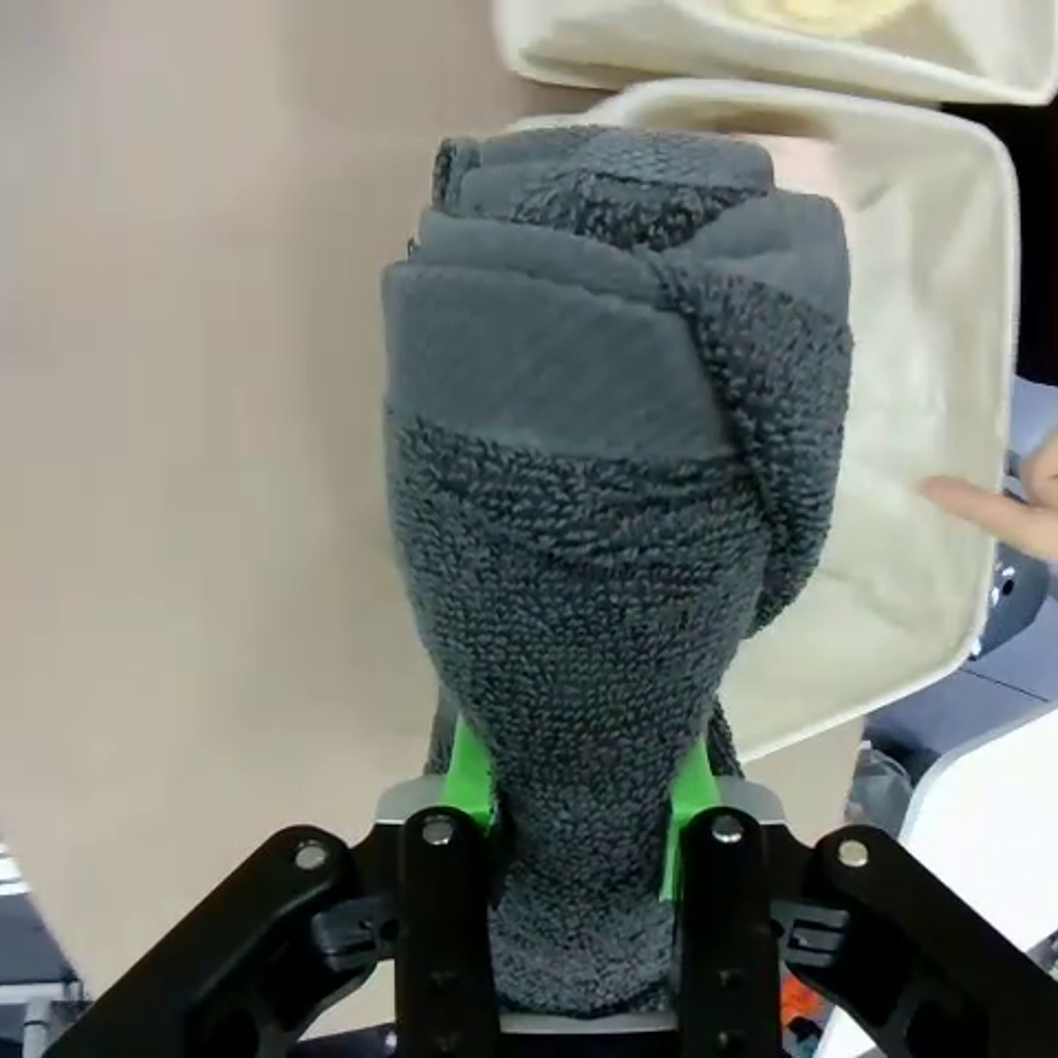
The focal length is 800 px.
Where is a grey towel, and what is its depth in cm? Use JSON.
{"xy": [624, 552], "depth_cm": 9.6}
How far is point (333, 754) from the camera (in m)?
0.411
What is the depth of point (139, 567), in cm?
33.5
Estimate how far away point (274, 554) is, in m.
0.361
